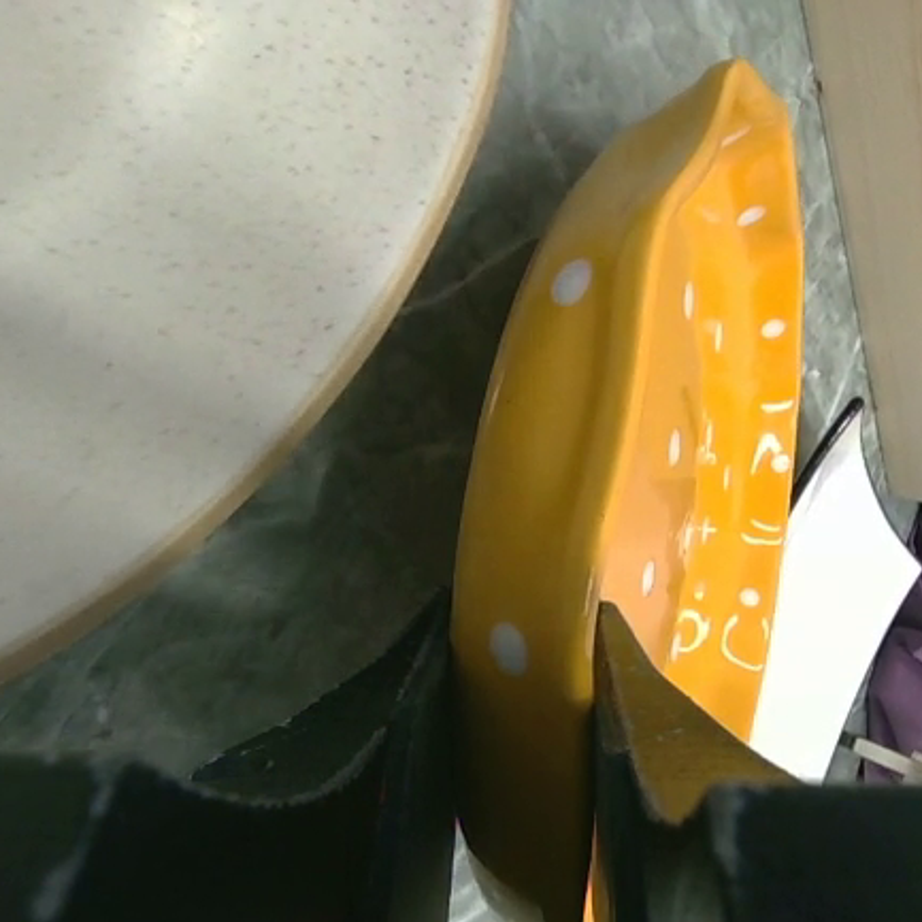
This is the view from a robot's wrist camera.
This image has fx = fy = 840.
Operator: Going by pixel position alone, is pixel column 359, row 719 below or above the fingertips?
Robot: In the 2D image, pixel column 359, row 719 is below the fingertips.
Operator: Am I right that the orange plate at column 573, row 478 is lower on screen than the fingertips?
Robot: No.
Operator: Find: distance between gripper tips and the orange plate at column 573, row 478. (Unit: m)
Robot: Close to 0.05 meters.
